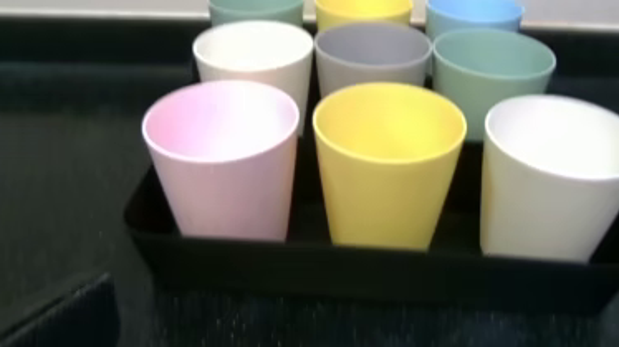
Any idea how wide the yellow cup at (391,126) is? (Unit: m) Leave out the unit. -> 0.065
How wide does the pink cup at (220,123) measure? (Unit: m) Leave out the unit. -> 0.066
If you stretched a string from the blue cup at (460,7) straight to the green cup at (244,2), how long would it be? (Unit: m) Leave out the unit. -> 0.180
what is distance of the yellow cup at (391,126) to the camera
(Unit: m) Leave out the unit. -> 0.299
